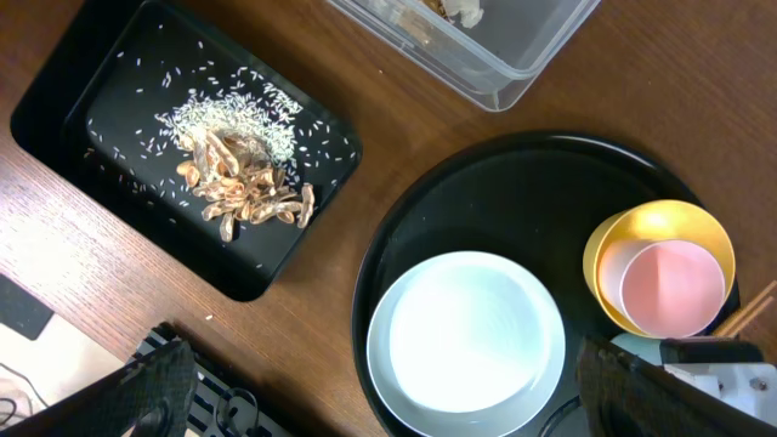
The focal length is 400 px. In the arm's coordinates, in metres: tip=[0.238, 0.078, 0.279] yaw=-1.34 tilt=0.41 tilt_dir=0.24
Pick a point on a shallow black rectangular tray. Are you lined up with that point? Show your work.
Shallow black rectangular tray: pixel (85, 109)
Where the gripper would land: (391, 240)
Error right in the picture ≈ -0.298 m
Error up in the picture ≈ 0.126 m
Picture right, in the arm's axes = (cos(yaw), sin(yaw)) = (cos(-1.34), sin(-1.34)) = (0.229, -0.973)
Picture up, in the arm's axes = (-sin(yaw), cos(yaw)) = (0.973, 0.229)
Move = error right * picture right + error up * picture up = -0.298 * (0.229, -0.973) + 0.126 * (0.973, 0.229) = (0.054, 0.319) m
New position = tip + move = (0.238, 0.078) + (0.054, 0.319) = (0.292, 0.397) m
Distance to move = sqrt(0.054^2 + 0.319^2) = 0.324 m
Lined up (within 0.02 m)? 0.324 >= 0.02, so no
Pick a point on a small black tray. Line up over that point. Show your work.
Small black tray: pixel (516, 199)
Where the gripper would land: (391, 240)
Error right in the picture ≈ 0.121 m
Error up in the picture ≈ 0.040 m
Picture right, in the arm's axes = (cos(yaw), sin(yaw)) = (cos(-1.34), sin(-1.34)) = (0.229, -0.973)
Picture up, in the arm's axes = (-sin(yaw), cos(yaw)) = (0.973, 0.229)
Move = error right * picture right + error up * picture up = 0.121 * (0.229, -0.973) + 0.040 * (0.973, 0.229) = (0.067, -0.109) m
New position = tip + move = (0.238, 0.078) + (0.067, -0.109) = (0.305, -0.031) m
Distance to move = sqrt(0.067^2 + (-0.109)^2) = 0.128 m
Already lined up (within 0.02 m)? 0.128 >= 0.02, so no
